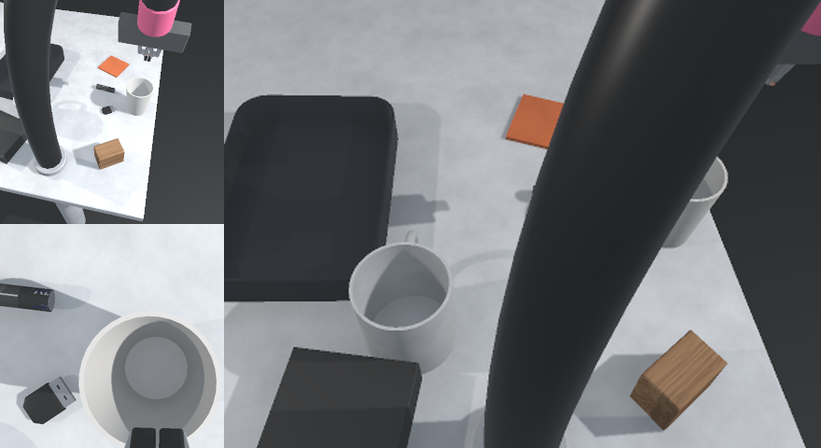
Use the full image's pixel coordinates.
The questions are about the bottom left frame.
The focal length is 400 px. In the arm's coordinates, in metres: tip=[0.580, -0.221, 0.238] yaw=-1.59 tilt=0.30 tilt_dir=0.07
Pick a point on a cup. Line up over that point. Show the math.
Cup: pixel (149, 377)
Spot straight below the gripper: (165, 375)
Error right in the picture ≈ -0.013 m
Error up in the picture ≈ -0.002 m
Picture right, in the arm's axes = (cos(yaw), sin(yaw)) = (cos(-1.59), sin(-1.59)) = (-0.019, -1.000)
Picture up, in the arm's axes = (-sin(yaw), cos(yaw)) = (1.000, -0.019)
Move = error right × picture right + error up × picture up = -0.013 × (-0.019, -1.000) + (-0.002) × (1.000, -0.019) = (-0.002, 0.013) m
Goal = tip + move = (0.580, -0.221) + (-0.002, 0.013) = (0.578, -0.208) m
Distance to move = √((-0.002)² + 0.013²) = 0.013 m
Lined up already (within 0.02 m)? 0.013 < 0.02, so yes
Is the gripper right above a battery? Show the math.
Battery: pixel (11, 296)
Spot straight below the gripper: (165, 375)
Error right in the picture ≈ -0.123 m
Error up in the picture ≈ 0.061 m
Picture right, in the arm's axes = (cos(yaw), sin(yaw)) = (cos(-1.59), sin(-1.59)) = (-0.019, -1.000)
Picture up, in the arm's axes = (-sin(yaw), cos(yaw)) = (1.000, -0.019)
Move = error right × picture right + error up × picture up = -0.123 × (-0.019, -1.000) + 0.061 × (1.000, -0.019) = (0.063, 0.122) m
Goal = tip + move = (0.580, -0.221) + (0.063, 0.122) = (0.643, -0.099) m
Distance to move = √(0.063² + 0.122²) = 0.137 m
Lined up (within 0.02 m)? 0.137 ≥ 0.02, so no
